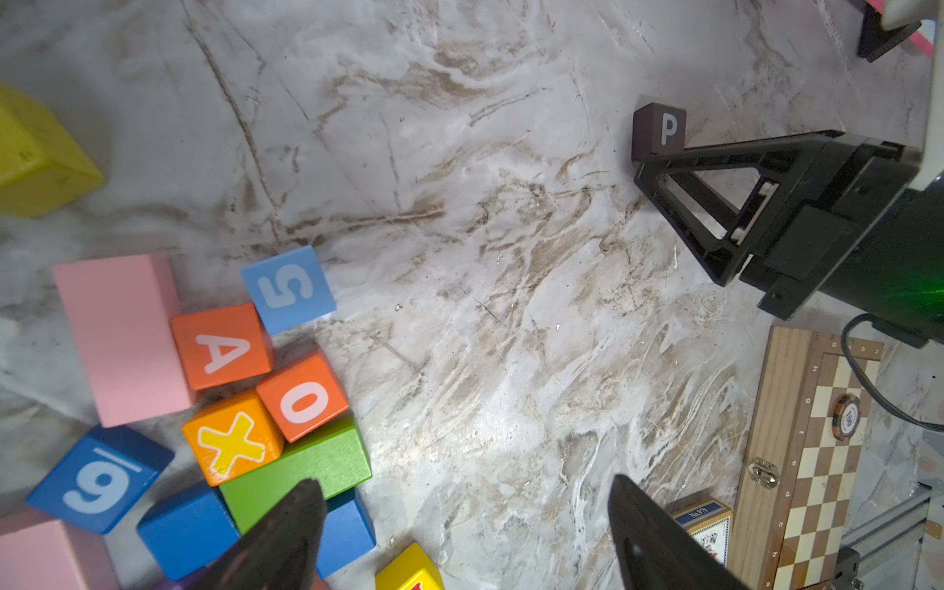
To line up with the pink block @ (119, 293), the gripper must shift left.
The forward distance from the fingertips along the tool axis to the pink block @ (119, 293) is 52 millimetres.
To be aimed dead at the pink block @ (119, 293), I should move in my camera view up.
